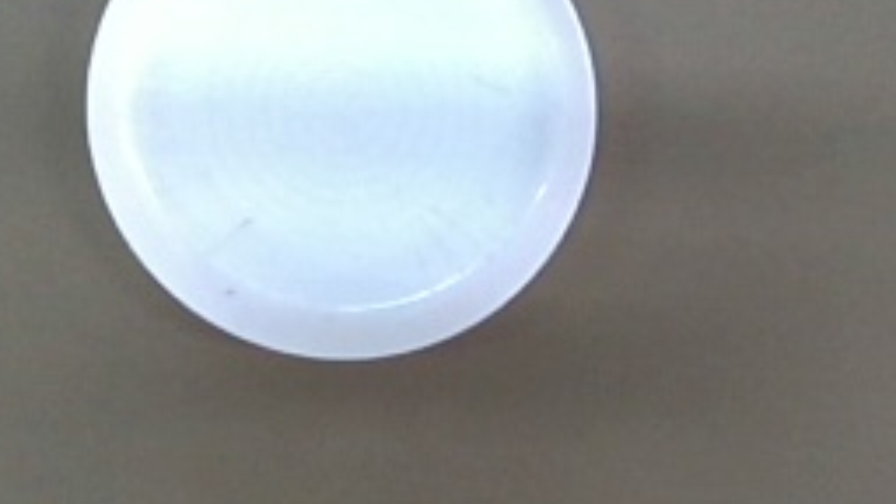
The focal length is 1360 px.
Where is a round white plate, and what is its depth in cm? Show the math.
Pixel: (337, 82)
Endpoints: (89, 108), (593, 108)
Span in the image = 593 - 89 = 504 px
Physical span ≈ 18.4 cm
Distance = focal length · physical span / span in the image = 1360 · 18.4 / 504 = 49.7 cm
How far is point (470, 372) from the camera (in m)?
0.53
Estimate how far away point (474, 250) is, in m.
0.52
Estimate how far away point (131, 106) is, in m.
0.50
